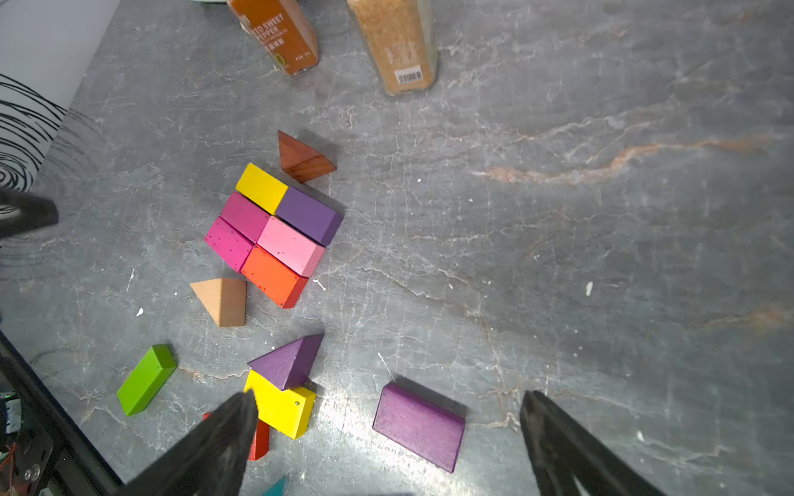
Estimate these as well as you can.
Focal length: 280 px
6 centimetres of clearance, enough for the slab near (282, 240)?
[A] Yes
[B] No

[A]

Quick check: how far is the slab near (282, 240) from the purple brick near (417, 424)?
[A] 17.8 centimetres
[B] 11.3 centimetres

[A]

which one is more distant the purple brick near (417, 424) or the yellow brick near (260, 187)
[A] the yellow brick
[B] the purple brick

[A]

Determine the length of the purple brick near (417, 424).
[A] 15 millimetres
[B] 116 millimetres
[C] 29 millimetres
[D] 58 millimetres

[D]

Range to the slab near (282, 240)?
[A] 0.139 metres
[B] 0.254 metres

[B]

